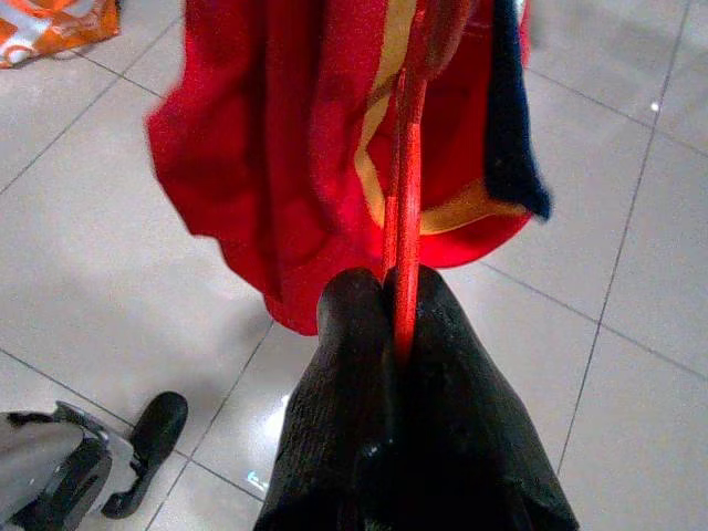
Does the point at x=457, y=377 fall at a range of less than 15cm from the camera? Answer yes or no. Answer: yes
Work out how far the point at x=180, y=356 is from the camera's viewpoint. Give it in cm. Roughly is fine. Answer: approximately 74cm
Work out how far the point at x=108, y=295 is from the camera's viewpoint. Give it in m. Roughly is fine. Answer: approximately 0.76m
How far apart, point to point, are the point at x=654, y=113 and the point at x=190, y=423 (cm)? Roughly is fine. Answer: approximately 115cm
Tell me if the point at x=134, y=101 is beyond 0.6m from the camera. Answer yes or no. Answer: yes
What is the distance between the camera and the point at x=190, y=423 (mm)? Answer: approximately 703mm
